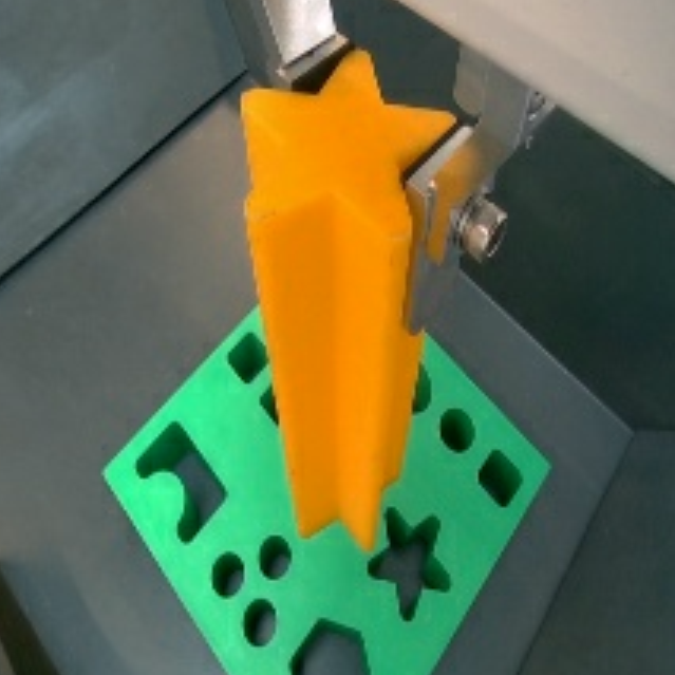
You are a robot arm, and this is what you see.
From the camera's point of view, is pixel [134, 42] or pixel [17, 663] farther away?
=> Pixel [134, 42]
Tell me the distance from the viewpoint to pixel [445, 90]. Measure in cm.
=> Around 42.1 cm
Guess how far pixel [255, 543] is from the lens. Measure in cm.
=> Around 33.4 cm
